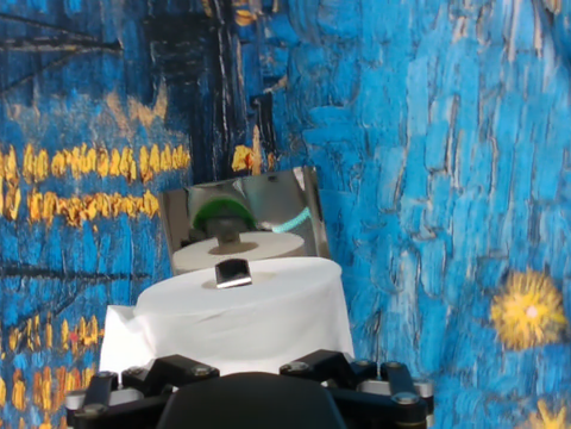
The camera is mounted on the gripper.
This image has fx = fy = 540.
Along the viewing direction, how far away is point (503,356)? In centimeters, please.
Estimated at 36.4 cm.
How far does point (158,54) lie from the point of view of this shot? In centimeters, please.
Around 33.2 cm.
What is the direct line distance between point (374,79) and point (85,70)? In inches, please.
Approximately 7.1 in.
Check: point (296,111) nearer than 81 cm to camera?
Yes.
